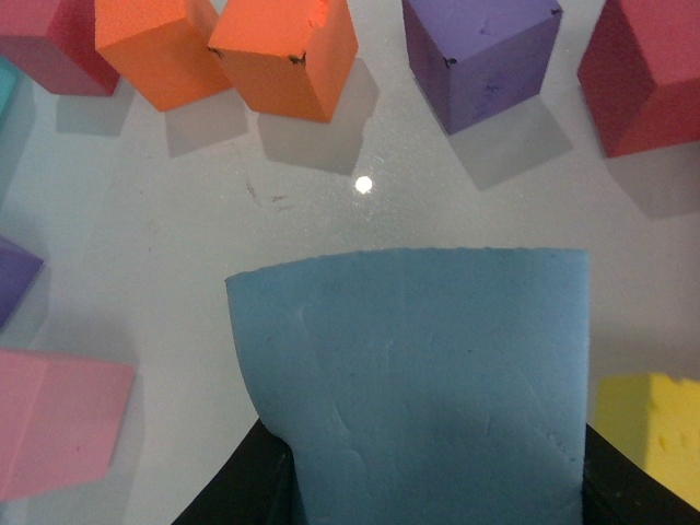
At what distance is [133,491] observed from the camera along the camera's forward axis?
25.1cm

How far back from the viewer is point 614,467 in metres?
0.066

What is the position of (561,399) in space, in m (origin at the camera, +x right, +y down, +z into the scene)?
(0.031, 0.020, 0.064)

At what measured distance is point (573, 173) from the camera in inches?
9.65

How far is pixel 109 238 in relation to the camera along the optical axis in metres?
0.304

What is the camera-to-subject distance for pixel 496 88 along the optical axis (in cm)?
23.8

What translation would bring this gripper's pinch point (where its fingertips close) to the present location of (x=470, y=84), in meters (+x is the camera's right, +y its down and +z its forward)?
(0.055, -0.118, 0.126)

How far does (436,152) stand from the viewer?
26.7 cm

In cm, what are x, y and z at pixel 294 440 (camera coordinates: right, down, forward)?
(-1.0, 2.9, 7.4)

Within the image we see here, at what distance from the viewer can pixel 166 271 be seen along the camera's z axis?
0.287 m

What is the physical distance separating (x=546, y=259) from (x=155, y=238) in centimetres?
28.3

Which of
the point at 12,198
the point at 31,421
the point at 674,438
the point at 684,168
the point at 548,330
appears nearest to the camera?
the point at 548,330

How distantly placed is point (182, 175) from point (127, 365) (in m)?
0.132

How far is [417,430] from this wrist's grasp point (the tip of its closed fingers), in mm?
33

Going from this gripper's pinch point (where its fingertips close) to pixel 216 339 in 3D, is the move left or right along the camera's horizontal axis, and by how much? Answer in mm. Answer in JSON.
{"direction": "left", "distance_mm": 90}

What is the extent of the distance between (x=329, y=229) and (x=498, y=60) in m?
0.129

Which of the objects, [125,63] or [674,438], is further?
[125,63]

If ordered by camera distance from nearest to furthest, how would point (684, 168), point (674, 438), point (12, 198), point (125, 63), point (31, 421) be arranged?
point (674, 438)
point (31, 421)
point (684, 168)
point (125, 63)
point (12, 198)

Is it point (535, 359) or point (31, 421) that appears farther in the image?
point (31, 421)

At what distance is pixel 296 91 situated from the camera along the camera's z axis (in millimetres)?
259

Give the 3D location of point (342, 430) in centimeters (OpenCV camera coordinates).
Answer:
(-0.1, 2.6, 6.9)

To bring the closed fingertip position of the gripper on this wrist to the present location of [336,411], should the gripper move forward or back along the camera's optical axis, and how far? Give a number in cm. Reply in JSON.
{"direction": "back", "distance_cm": 3.1}

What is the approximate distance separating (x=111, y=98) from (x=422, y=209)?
264 millimetres

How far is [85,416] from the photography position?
0.231 m

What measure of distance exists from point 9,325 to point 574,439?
14.28 inches

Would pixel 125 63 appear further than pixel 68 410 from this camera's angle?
Yes
